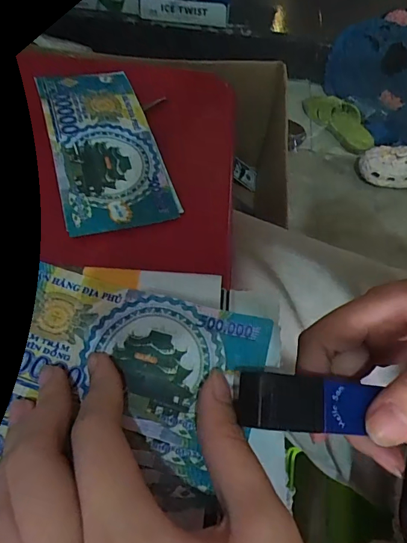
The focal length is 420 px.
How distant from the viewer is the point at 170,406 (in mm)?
178

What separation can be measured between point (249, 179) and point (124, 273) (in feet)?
2.539

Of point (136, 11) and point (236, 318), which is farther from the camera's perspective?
point (136, 11)

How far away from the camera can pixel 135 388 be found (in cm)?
18.3

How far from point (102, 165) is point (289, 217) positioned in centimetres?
73.2

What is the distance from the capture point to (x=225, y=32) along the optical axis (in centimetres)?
111.5

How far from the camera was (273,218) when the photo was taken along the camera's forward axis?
3.083ft

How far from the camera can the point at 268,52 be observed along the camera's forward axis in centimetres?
114.7

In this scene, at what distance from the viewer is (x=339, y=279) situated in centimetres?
32.4

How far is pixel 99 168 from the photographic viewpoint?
254 millimetres

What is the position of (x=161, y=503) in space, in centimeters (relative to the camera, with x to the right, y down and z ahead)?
(-1.6, 8.6, 15.5)

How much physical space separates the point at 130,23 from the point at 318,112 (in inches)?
21.94

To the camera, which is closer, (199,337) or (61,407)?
(61,407)

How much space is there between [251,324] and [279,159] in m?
0.792

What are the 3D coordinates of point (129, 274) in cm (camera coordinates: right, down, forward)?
(-3.7, 0.2, 21.0)

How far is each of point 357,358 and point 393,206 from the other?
0.857 meters

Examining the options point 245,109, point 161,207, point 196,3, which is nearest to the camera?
point 161,207

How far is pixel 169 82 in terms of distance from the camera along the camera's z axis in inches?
13.29

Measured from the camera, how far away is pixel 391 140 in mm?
1061

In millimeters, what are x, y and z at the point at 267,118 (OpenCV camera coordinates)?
(131, -313, 855)

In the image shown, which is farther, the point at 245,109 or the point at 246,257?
the point at 245,109

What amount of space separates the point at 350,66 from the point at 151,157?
41.15 inches

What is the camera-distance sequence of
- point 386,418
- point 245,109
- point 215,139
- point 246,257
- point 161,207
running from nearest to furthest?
point 386,418, point 161,207, point 246,257, point 215,139, point 245,109
